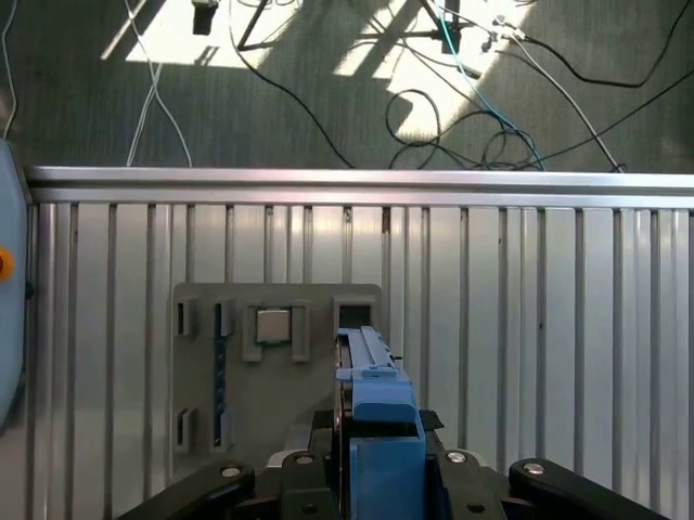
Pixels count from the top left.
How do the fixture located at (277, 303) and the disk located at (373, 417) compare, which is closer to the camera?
The disk
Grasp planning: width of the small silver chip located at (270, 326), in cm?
3.1cm
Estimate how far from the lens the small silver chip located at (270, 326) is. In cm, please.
41.8cm
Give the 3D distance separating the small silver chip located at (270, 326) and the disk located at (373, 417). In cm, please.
30.3cm
